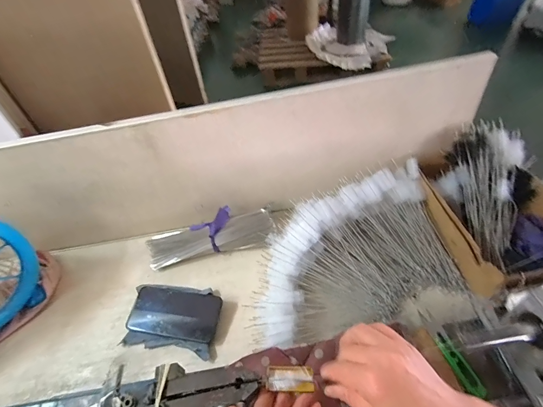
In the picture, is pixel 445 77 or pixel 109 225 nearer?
pixel 445 77

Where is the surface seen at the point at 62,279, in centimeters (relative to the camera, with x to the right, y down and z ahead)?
(-43.1, 15.7, 62.3)

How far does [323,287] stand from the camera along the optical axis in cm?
51.7

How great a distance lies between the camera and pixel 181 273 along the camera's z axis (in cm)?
60.1

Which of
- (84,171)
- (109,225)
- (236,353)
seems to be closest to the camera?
(236,353)

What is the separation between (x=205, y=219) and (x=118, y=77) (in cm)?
91.5

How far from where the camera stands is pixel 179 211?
0.652m

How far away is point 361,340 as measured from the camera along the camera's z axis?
11.97 inches

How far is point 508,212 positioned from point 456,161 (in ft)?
0.432

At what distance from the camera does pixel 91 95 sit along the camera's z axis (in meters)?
1.308

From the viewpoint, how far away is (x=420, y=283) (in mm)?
535

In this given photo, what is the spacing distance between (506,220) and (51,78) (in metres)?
1.636

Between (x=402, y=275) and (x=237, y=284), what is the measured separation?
302mm

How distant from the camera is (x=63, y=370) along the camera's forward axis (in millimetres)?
513

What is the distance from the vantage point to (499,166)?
564 mm

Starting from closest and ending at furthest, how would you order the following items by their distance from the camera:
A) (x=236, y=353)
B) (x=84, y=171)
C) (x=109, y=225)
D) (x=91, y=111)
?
(x=236, y=353) → (x=84, y=171) → (x=109, y=225) → (x=91, y=111)

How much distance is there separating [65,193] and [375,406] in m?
0.619

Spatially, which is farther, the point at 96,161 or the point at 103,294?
the point at 103,294

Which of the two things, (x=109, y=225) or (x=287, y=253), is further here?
(x=109, y=225)

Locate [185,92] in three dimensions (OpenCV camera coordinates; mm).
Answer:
(-702, -900, 2459)

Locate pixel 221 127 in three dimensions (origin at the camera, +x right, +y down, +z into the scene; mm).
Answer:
(-87, -131, 524)

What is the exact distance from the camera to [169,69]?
2310 mm
